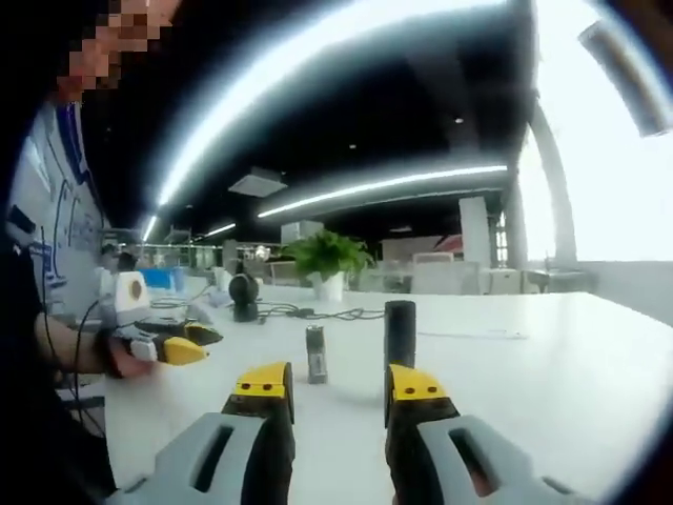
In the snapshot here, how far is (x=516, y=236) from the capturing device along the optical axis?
3309mm

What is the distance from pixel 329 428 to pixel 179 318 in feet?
2.023

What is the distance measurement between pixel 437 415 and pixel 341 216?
17.537 feet

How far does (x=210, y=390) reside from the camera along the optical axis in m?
0.217

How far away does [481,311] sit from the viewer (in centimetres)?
57.7

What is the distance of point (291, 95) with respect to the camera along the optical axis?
6.273ft

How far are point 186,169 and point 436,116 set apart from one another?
4.029 metres

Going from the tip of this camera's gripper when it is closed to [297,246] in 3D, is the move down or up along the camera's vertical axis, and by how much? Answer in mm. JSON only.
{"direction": "up", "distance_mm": 109}

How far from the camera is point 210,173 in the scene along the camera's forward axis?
3.267 meters

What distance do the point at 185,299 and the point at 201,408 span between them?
90.1 cm

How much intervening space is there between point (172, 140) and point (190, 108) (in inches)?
29.94

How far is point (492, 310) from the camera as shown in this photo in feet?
1.835

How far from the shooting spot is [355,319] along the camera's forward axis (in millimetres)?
630

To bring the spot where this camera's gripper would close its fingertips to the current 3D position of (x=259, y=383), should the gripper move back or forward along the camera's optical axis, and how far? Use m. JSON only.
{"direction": "back", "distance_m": 0.048}

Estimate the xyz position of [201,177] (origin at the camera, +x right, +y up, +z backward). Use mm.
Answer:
(-2716, 1529, -3317)

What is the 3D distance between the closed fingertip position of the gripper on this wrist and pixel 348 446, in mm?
111

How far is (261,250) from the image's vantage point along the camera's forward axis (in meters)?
5.038

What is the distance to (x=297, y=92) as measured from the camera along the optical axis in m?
1.876

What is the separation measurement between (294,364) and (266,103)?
269.6 centimetres

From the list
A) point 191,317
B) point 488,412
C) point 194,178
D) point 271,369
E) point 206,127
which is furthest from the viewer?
point 194,178

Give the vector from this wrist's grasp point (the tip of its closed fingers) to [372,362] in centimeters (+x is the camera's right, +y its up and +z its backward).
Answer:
(3.2, -11.5, -21.0)

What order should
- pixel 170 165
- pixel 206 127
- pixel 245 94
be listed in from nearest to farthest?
pixel 245 94 → pixel 206 127 → pixel 170 165

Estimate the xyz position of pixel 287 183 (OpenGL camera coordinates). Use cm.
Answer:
(-113.0, 144.4, -399.5)

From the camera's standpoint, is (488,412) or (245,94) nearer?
(488,412)

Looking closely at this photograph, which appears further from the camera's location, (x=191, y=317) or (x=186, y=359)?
(x=191, y=317)

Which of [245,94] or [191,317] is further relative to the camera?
[245,94]

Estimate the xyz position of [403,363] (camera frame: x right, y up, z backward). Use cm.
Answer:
(5.9, -10.8, -20.8)
